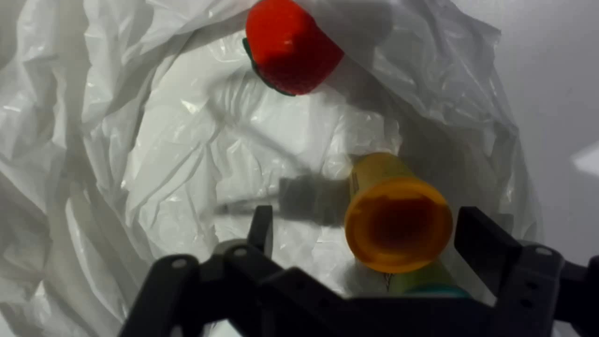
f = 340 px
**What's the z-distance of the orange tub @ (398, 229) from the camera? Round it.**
17 centimetres

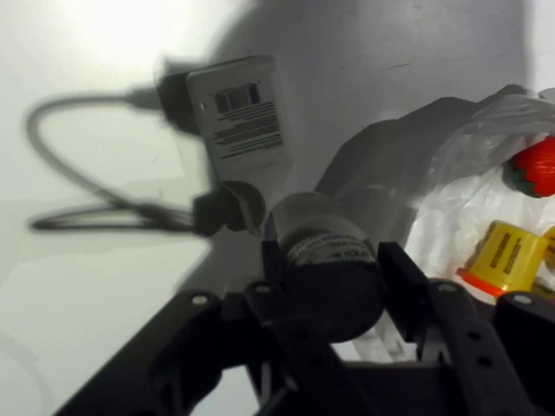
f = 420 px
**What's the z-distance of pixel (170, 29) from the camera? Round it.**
27 centimetres

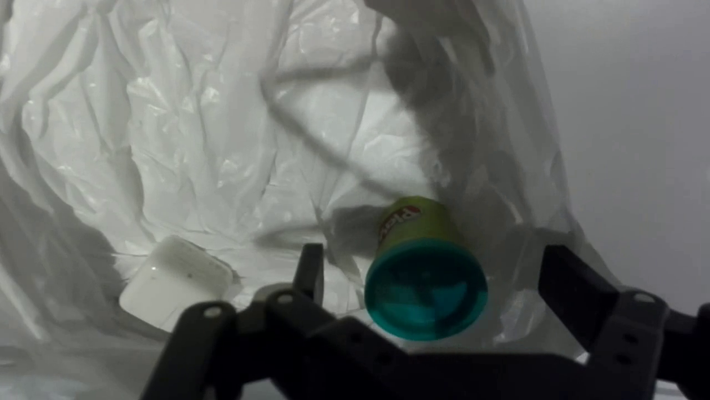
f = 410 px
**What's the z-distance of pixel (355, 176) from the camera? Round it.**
21 centimetres

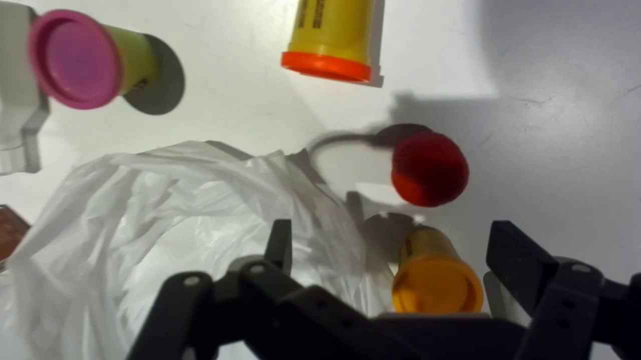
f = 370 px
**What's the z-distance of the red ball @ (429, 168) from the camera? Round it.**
20 centimetres

